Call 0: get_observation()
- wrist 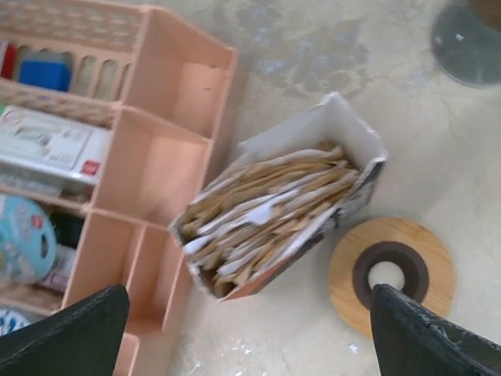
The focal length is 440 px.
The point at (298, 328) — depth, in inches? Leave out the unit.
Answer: 15
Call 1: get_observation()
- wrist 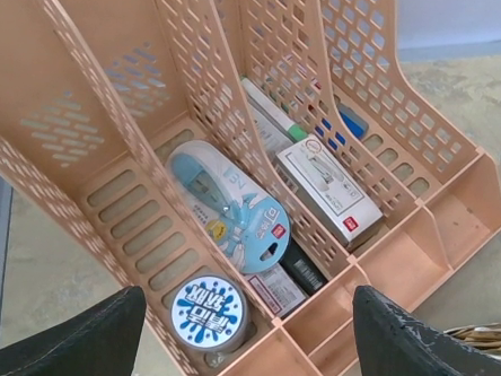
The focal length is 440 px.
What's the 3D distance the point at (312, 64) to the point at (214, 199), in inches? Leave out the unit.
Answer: 6
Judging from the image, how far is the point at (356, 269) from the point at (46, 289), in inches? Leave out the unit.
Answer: 12
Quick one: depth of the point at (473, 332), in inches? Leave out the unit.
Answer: 11
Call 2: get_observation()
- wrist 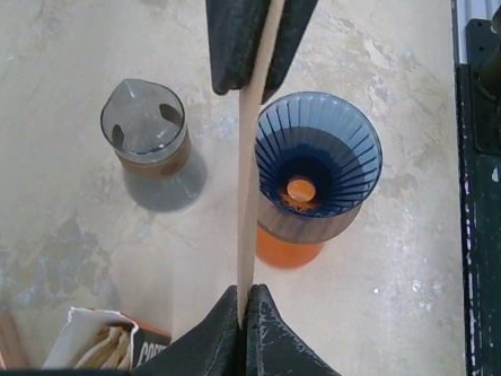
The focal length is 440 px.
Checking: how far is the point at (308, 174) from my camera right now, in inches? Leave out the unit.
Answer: 15
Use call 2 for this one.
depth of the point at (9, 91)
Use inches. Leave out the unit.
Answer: 22
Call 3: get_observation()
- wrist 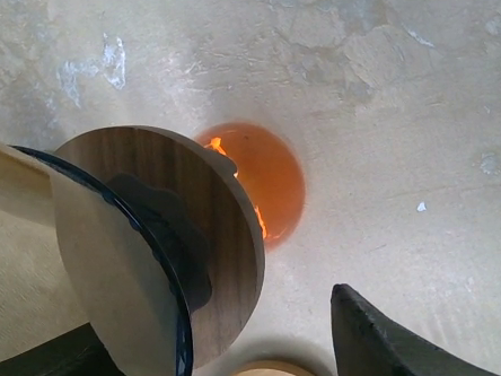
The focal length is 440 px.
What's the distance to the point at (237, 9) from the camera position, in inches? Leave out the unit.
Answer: 11
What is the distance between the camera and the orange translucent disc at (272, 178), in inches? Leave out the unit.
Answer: 11
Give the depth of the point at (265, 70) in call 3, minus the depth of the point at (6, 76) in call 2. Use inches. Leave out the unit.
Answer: -11
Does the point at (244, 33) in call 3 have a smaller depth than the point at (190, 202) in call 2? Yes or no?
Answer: Yes.
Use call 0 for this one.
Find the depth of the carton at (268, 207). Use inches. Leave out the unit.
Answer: 10
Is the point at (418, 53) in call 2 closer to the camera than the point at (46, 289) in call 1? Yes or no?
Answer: No.
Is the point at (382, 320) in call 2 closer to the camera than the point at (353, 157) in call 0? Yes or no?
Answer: No.
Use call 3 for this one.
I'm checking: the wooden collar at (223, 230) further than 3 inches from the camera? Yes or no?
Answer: Yes.
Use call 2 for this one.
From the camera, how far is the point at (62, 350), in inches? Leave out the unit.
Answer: 13
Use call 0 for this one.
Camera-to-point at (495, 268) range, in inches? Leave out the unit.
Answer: 14
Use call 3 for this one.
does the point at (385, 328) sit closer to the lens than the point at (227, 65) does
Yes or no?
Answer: Yes.
